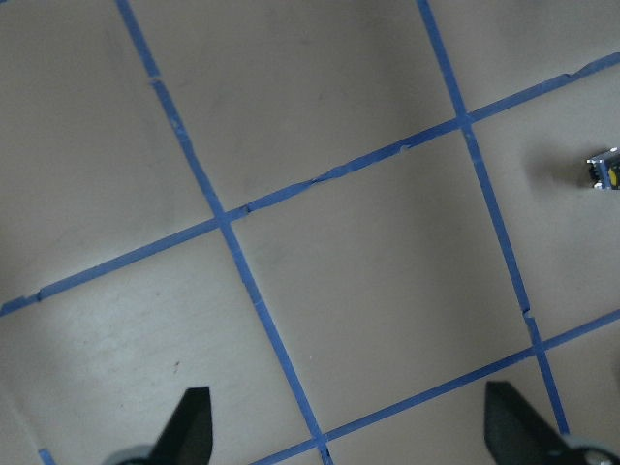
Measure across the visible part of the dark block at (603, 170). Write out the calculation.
Actual size ≈ 3.5 cm
Edges: (603, 152), (603, 189)
Size in the image = 189 - 152 = 37 px
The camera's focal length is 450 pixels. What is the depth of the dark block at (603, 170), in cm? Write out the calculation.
Depth = focal length · actual size / size in the image = 450 · 3.5 / 37 = 42.6 cm
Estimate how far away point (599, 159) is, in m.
0.415
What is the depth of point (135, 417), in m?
0.433
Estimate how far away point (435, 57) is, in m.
0.402
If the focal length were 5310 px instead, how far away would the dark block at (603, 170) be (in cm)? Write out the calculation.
Depth = focal length · actual size / size in the image = 5310 · 3.5 / 37 = 502.3 cm
